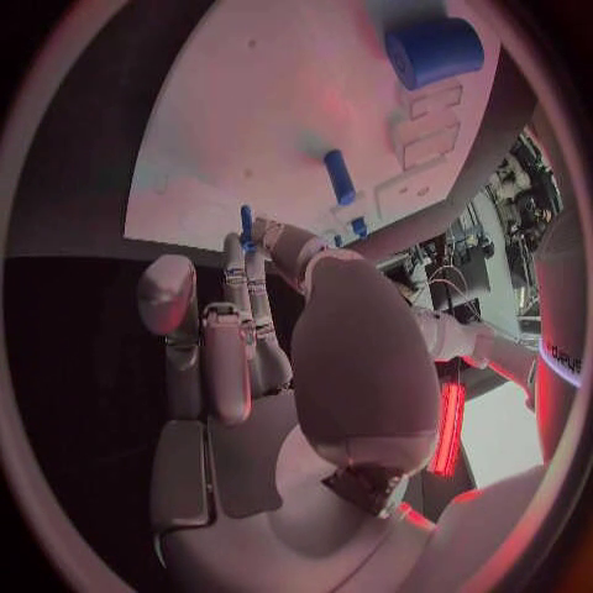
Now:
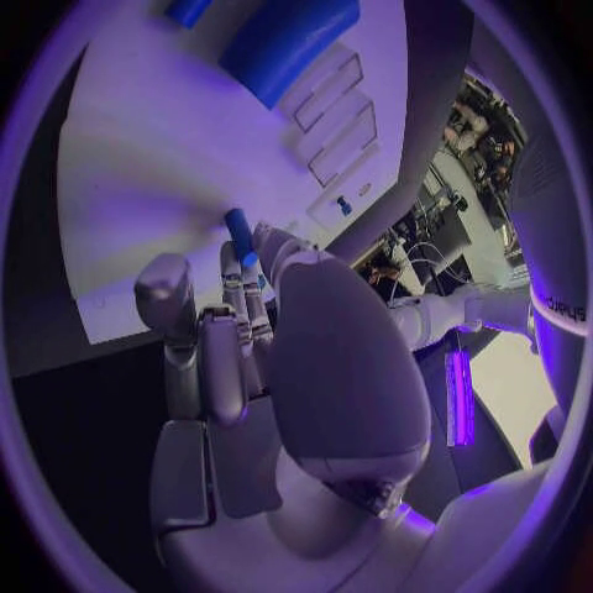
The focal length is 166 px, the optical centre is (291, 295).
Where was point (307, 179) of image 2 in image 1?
[389, 159]
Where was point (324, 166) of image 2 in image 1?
[411, 153]
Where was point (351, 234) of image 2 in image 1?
[392, 230]
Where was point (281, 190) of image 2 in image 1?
[368, 157]
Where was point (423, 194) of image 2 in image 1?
[455, 225]
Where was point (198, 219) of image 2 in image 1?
[301, 143]
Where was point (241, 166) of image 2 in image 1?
[356, 117]
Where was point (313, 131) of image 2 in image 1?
[417, 122]
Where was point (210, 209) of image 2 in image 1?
[315, 140]
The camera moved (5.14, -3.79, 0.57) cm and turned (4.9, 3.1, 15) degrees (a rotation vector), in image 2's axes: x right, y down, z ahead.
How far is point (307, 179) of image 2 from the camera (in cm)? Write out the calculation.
Match in image 1: (389, 159)
Lens distortion: too large to triangulate
Depth by eye ≈ 15.0 cm
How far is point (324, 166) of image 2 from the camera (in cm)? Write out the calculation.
Match in image 1: (411, 153)
Lens distortion: too large to triangulate
Depth by eye ≈ 12.2 cm
